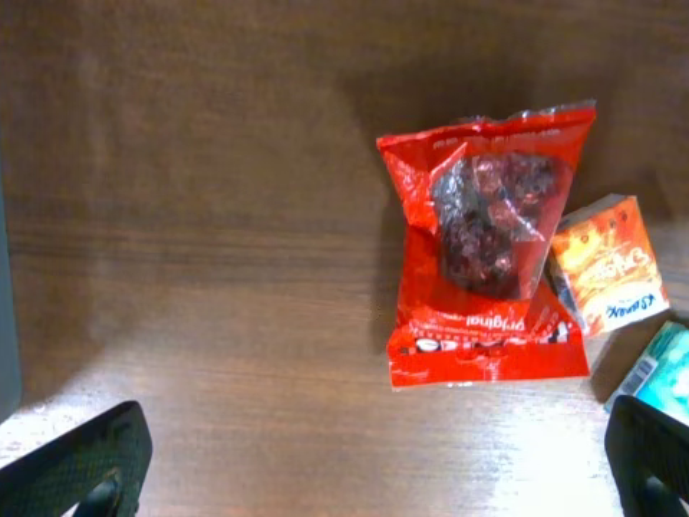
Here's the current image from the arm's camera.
Q1. A vertical line sweeps across the photo from right to left. Which does it reach last, the orange pack located at (605, 273) or the red pack located at (487, 329)?
A1. the red pack

Q2. In a swap of the orange pack located at (605, 273) and the red pack located at (487, 329), is the red pack located at (487, 329)'s trip across the image toward the right or left?
A2. right

